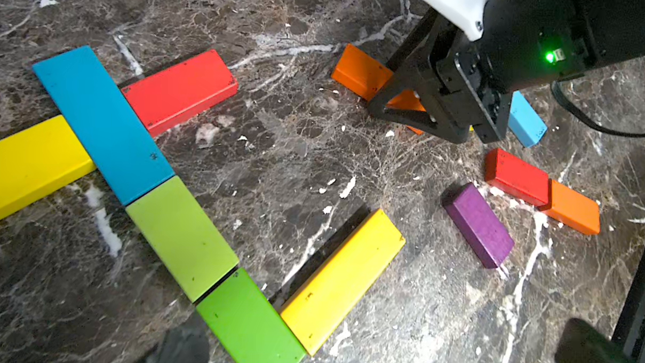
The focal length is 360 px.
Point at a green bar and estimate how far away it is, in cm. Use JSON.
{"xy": [248, 331], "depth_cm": 19.7}
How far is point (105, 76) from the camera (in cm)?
21.1
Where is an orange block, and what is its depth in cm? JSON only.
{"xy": [359, 72], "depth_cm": 28.8}
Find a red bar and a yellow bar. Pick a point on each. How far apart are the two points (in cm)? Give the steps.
Red bar: at (178, 91), depth ~ 22.5 cm
Yellow bar: at (3, 176), depth ~ 17.6 cm
Offset in the image plane ~ 7.5 cm
Depth offset = 22.5 - 17.6 = 4.9 cm
Distance = sqrt(offset in the image plane**2 + depth offset**2) = sqrt(7.5**2 + 4.9**2) = 9.0 cm
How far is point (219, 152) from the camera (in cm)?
23.7
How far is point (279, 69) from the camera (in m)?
0.275
